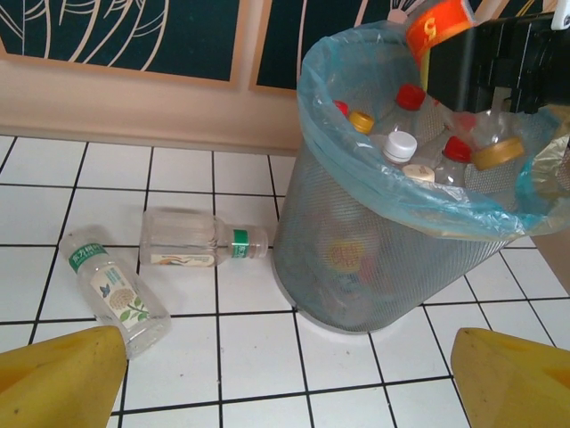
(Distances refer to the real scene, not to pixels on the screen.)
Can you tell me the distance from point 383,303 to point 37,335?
38.3cm

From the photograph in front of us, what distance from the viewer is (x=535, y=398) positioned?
2.53 inches

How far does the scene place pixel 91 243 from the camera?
41.1 cm

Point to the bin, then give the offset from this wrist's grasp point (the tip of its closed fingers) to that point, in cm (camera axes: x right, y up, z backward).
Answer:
(356,259), offset (6.8, -0.6, -23.8)

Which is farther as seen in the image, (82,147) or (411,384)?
(82,147)

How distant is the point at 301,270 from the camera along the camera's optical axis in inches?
15.99

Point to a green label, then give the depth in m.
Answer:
(87,256), 0.398 m

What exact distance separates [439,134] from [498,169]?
0.088 metres

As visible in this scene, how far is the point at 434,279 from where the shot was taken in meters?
0.354

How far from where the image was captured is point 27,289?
40.7 centimetres

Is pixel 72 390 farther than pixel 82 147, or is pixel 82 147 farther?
pixel 82 147

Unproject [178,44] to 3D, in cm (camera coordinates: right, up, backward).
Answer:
(-15.1, 24.8, -50.6)

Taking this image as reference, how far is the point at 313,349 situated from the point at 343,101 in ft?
1.009

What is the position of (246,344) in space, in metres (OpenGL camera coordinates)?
(-0.045, -0.155, -0.425)

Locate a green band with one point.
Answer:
(240, 243)

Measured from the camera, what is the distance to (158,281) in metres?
0.449

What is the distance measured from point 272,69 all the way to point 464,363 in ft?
1.790

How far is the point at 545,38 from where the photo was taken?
0.237 metres

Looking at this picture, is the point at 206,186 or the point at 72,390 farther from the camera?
the point at 206,186

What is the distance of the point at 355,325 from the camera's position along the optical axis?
1.465 ft
